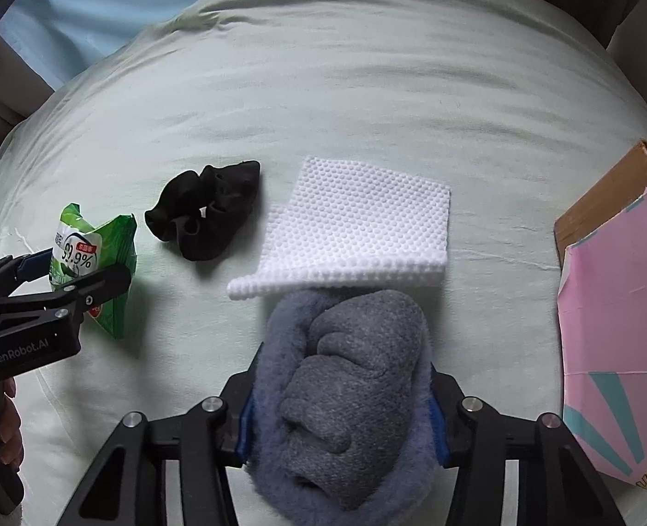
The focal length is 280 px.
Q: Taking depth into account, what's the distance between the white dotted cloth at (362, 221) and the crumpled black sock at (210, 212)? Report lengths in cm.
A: 8.6 centimetres
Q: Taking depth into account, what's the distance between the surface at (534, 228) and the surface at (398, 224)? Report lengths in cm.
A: 9.4 centimetres
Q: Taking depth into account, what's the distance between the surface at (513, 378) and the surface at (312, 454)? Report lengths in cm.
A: 12.2 centimetres
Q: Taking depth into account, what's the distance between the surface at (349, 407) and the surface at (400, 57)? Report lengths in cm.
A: 27.5 centimetres
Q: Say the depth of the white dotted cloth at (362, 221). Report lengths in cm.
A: 15.6 centimetres
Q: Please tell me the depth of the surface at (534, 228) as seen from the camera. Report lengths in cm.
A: 14.4 centimetres
